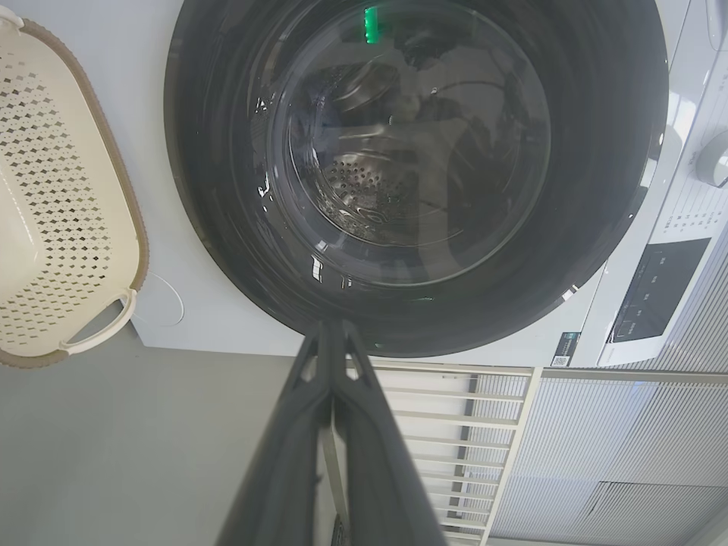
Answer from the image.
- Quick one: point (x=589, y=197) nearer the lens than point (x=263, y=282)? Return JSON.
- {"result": true}
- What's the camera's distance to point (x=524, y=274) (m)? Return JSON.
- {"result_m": 0.408}
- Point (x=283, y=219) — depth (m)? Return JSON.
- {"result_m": 0.419}
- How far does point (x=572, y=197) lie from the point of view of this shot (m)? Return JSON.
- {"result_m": 0.361}
